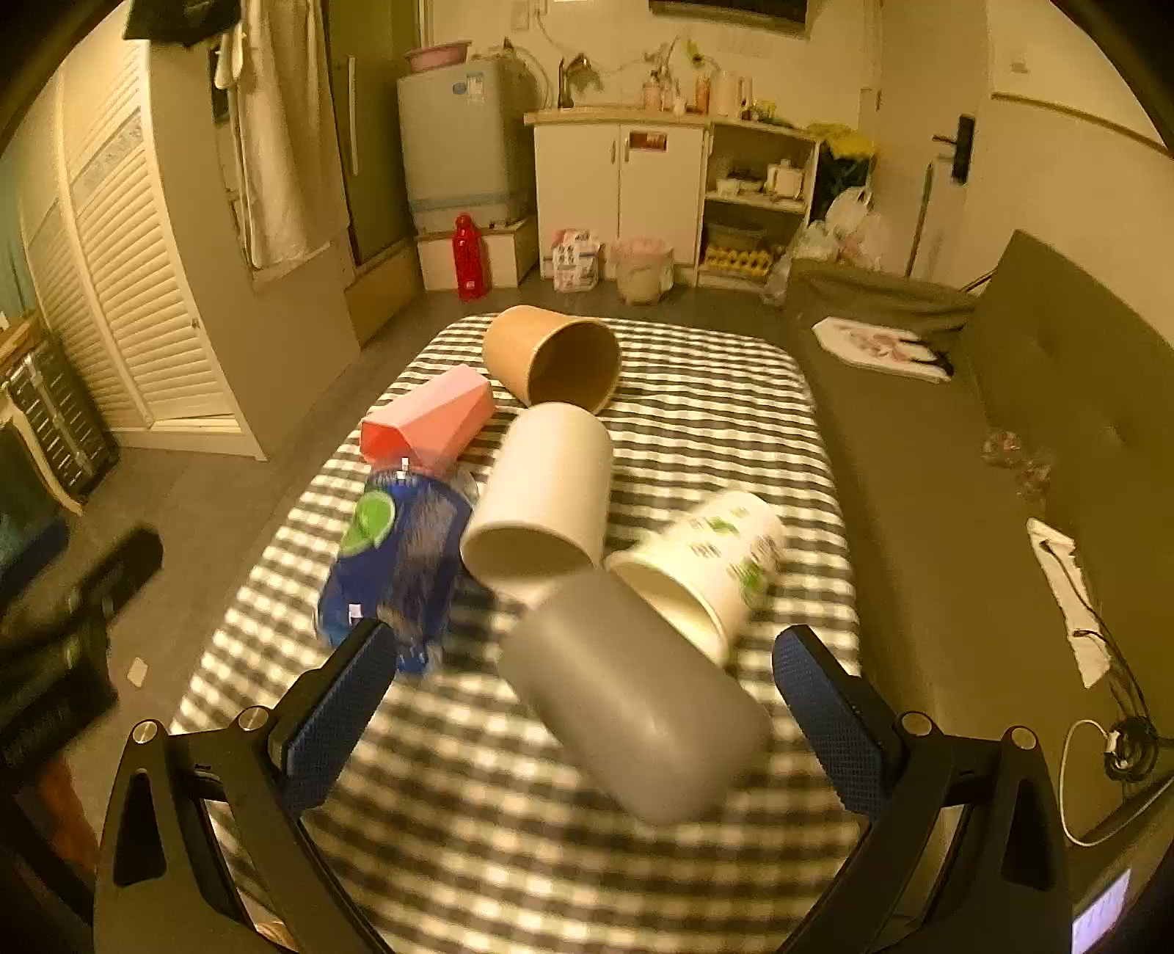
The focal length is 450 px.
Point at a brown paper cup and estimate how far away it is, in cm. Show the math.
Position in the image: (585, 349)
Edges: (483, 346), (619, 373)
Apparent size = √((619 - 483)² + (373 - 346)²) = 139 px
True size ≈ 11.3 cm
Depth = focal length × true size / apparent size = 450 × 11.3 / 139 = 36.6 cm
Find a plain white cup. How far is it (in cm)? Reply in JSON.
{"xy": [544, 455], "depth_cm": 23.4}
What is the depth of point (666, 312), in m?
1.642
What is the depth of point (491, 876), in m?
0.144
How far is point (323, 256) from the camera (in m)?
1.177
